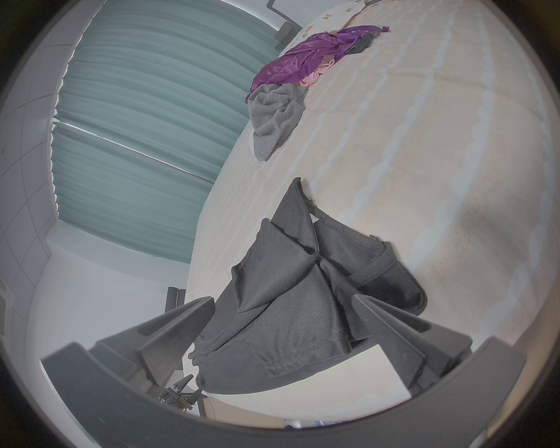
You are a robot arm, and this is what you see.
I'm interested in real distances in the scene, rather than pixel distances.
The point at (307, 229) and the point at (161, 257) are 2.81 m apart.
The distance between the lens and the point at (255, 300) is 0.21 m.
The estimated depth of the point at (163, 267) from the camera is 2.01 m.
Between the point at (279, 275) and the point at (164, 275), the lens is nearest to the point at (279, 275).
